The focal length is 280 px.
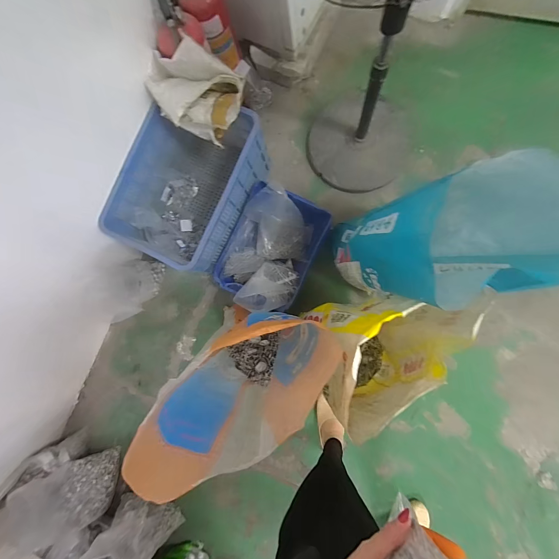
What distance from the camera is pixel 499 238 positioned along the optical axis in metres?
0.61

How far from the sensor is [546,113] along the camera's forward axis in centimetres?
117.6

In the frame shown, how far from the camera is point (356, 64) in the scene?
115.2cm

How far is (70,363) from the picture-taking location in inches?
41.32

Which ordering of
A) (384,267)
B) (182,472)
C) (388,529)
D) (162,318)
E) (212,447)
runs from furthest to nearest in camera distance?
(162,318), (384,267), (212,447), (182,472), (388,529)

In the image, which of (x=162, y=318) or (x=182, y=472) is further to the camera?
(x=162, y=318)

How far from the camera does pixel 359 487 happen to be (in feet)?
3.38

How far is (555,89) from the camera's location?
1137mm

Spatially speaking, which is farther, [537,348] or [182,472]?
[537,348]

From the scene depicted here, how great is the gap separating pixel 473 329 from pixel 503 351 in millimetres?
730

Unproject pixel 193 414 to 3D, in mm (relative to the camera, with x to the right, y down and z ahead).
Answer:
(-188, 296, 626)

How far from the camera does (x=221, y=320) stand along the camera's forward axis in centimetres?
111.8

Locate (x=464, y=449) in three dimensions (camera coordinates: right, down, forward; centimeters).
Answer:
(65.7, 60.6, 101.2)

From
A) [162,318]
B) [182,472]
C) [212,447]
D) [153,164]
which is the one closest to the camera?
[182,472]

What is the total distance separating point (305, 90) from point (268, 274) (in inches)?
29.68

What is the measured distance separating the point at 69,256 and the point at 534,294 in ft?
5.15

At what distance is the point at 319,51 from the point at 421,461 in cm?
158.4

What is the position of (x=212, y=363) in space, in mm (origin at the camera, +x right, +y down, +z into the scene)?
(-214, 271, 915)

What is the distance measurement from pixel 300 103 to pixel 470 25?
0.68 m

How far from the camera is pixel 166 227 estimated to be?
105.8cm

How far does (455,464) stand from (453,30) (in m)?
1.59

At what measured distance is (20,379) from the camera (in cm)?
87.1

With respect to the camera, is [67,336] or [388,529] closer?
[388,529]
